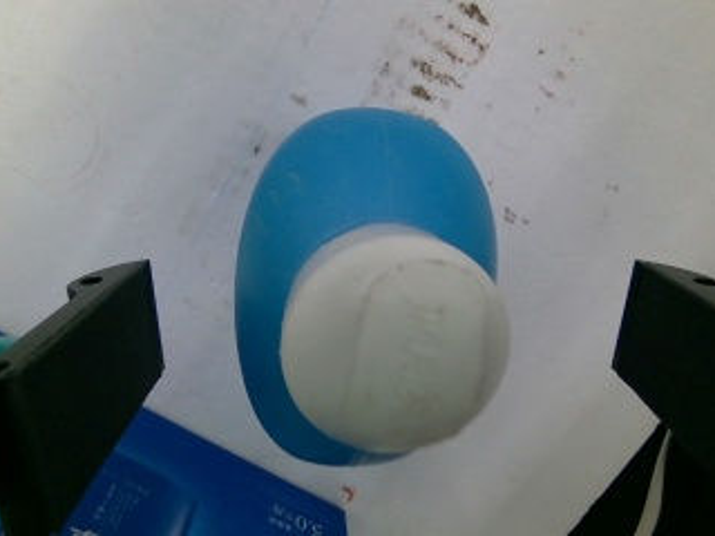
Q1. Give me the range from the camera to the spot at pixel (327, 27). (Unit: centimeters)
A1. Around 23.4 cm.

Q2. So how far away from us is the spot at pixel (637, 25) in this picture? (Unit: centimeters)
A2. It's roughly 25.2 cm from the lens.

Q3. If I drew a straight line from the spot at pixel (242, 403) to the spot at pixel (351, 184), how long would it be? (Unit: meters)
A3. About 0.219 m apart.

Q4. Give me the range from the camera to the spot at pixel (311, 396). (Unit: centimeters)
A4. Estimated at 7.3 cm.

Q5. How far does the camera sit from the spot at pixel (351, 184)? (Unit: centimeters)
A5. About 8.3 cm.

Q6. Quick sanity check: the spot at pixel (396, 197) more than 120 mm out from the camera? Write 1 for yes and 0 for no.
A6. 0

